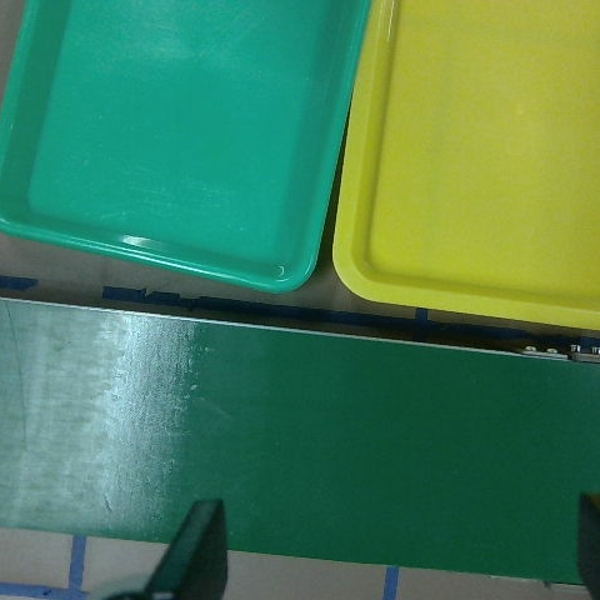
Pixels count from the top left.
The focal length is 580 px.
> If I want the jaws centered on the green tray at pixel <170, 131> vertically in the wrist view, how far up or down do I go? Answer in a sentence.
That's 15.4 cm up, gripper frame.
> gap between jaw tips and the shallow yellow plastic tray at pixel <523, 138>? Answer in a sentence.
I estimate 36.8 cm.
> For alignment with the green tray at pixel <170, 131>, what lateral step should the arm take? Tell me briefly.
Roughly 15.5 cm left for the green tray at pixel <170, 131>.
> What distance along the pointing axis separates the jaws from the green tray at pixel <170, 131>? Tell me briefly.
Something like 30.6 cm.
